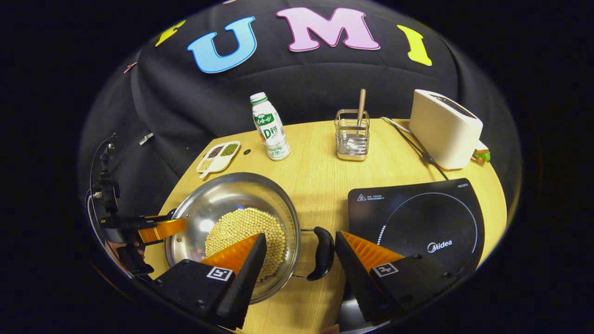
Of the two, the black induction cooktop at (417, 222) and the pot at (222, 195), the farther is the pot.
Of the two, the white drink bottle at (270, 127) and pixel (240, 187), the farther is the white drink bottle at (270, 127).
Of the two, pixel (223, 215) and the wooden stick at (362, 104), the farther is the wooden stick at (362, 104).
